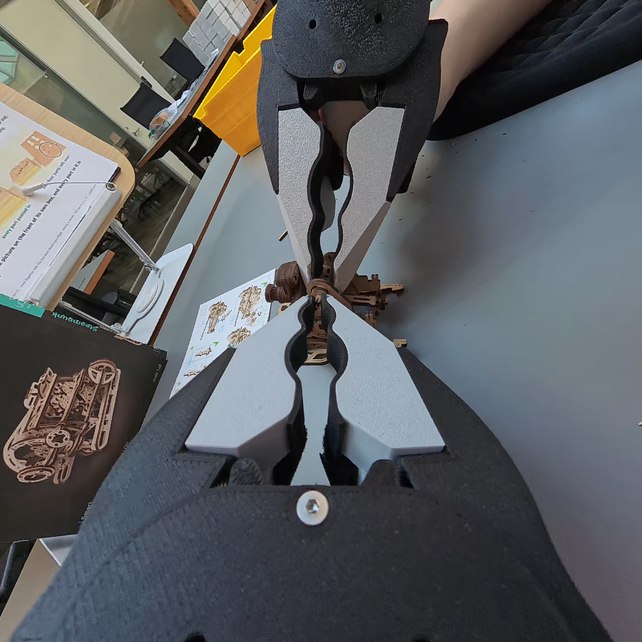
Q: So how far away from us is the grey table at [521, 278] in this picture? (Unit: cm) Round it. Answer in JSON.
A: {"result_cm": 15}
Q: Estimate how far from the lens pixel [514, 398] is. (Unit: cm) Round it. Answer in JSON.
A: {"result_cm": 13}
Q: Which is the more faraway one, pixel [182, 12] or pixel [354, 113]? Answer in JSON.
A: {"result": "pixel [182, 12]"}
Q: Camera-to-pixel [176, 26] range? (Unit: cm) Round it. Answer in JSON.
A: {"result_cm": 440}
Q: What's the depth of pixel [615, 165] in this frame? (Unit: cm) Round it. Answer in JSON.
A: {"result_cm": 15}
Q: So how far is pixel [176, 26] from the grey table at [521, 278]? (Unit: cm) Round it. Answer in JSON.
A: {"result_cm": 686}
